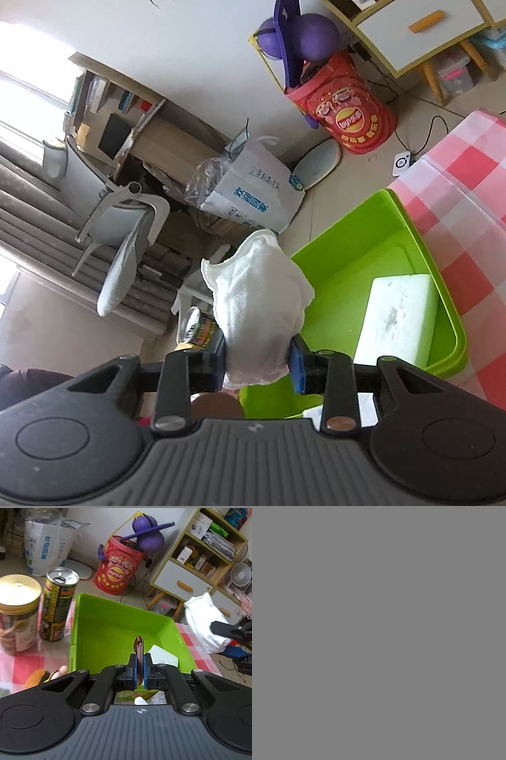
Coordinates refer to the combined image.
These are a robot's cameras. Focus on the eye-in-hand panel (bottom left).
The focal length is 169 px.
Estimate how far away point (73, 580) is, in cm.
23.9
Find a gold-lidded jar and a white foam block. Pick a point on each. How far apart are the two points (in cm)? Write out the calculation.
Gold-lidded jar: at (14, 611), depth ≈ 17.6 cm
White foam block: at (163, 656), depth ≈ 35.9 cm
Difference in the image plane ≈ 23.3 cm
Depth difference = 35.9 - 17.6 = 18.3 cm
Straight-line distance = √(difference in the image plane² + depth difference²) = √(23.3² + 18.3²) = 29.6 cm
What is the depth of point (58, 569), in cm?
24.0
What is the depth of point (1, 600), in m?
0.162
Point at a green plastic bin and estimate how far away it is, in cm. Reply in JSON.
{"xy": [108, 620], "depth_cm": 38.8}
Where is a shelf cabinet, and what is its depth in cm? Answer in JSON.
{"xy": [198, 557], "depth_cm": 108.1}
